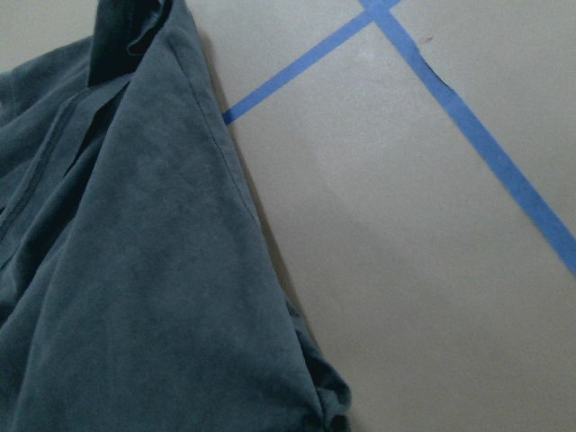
What's the distance from my viewpoint to point (430, 49)? (in inches) A rough figure will do. Answer: 9 in
Distance of point (430, 49) relative to point (512, 415)? (in inches) A rough figure will do. Answer: 7 in
Along the viewing direction, how far away is point (375, 229)? (in inches) A rough figure will do. Answer: 8 in
please estimate depth for point (27, 228)
(in inches) A rough figure will do. Answer: 12 in
how far point (27, 228) from point (132, 277)
(in inches) A rough figure will do. Answer: 5 in
So how far away from us is point (126, 152) in this picture? (in inches) A rough figure will do. Answer: 10 in
